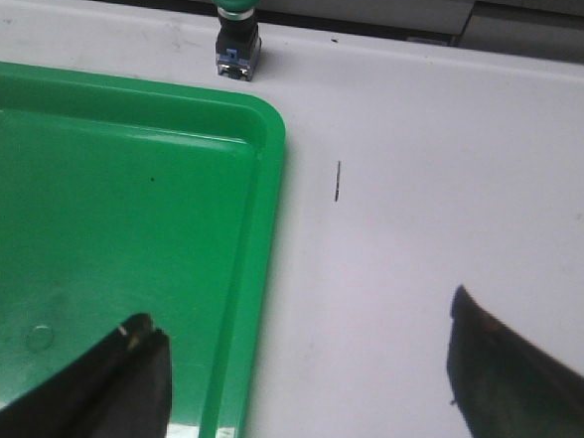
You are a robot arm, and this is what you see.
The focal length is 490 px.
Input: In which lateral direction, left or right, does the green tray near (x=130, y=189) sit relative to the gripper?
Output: Left.
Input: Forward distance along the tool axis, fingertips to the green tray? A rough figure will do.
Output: Around 243 mm.
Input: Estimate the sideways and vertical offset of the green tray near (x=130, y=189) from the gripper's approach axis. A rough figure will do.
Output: Left by 126 mm; down by 39 mm.
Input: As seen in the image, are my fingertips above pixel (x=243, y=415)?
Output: Yes.
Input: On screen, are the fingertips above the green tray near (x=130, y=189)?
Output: No.
